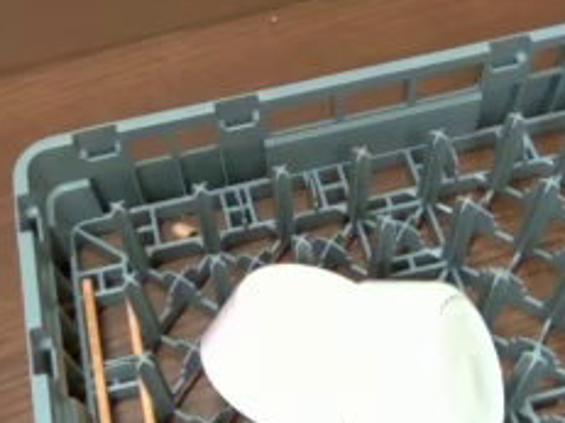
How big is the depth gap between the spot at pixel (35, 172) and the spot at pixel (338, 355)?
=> 0.097m
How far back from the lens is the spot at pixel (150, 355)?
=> 0.478m
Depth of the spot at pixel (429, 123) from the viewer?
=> 0.574m
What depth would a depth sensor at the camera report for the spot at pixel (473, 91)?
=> 0.561m
